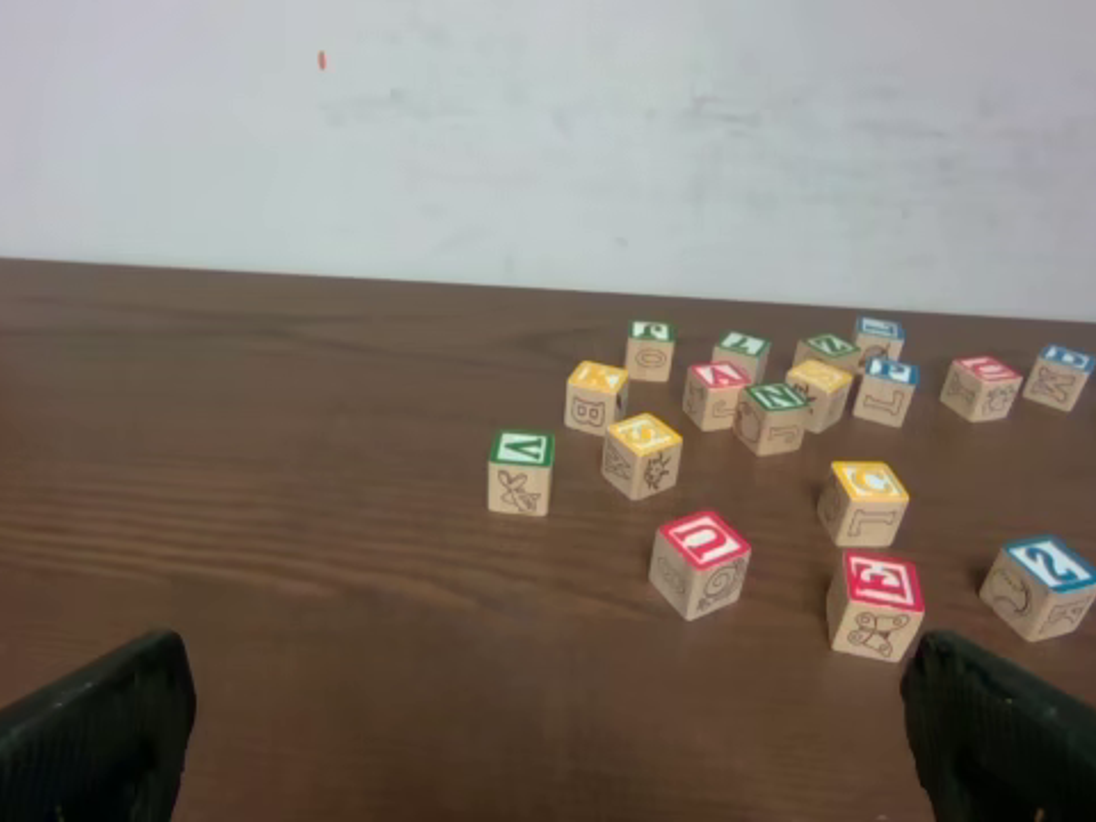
What gripper opening do I need for the block @ (702, 549)?

4.5 cm

